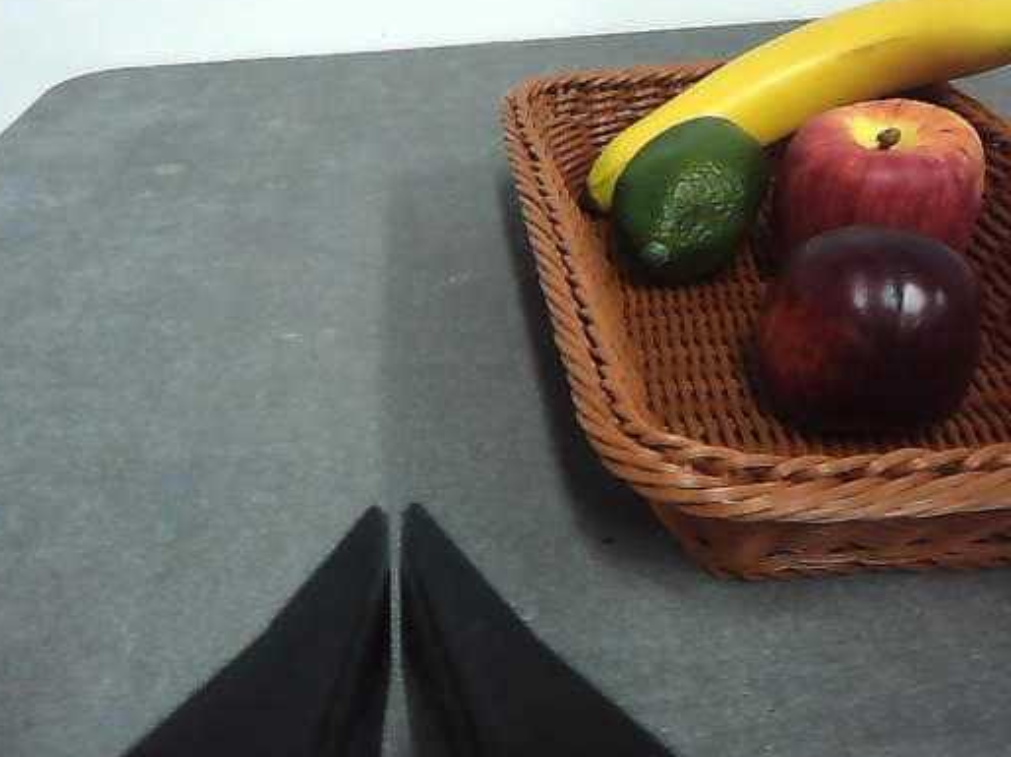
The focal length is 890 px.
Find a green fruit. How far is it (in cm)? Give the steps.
Pixel: (689, 193)
Edge pixels: (639, 262), (743, 131)
Apparent span = sqrt((743 - 639)^2 + (262 - 131)^2) = 167 px
True span: about 6.9 cm
Distance = focal length * true span / apparent span = 890 * 6.9 / 167 = 36.8 cm
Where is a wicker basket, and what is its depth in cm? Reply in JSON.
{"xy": [764, 498], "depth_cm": 20.4}
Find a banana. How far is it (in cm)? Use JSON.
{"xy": [925, 36], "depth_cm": 36.5}
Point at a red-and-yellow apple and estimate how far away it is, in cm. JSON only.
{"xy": [895, 164], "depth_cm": 30.4}
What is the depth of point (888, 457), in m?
0.206
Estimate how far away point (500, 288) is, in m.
0.392
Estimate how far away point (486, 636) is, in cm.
8.6
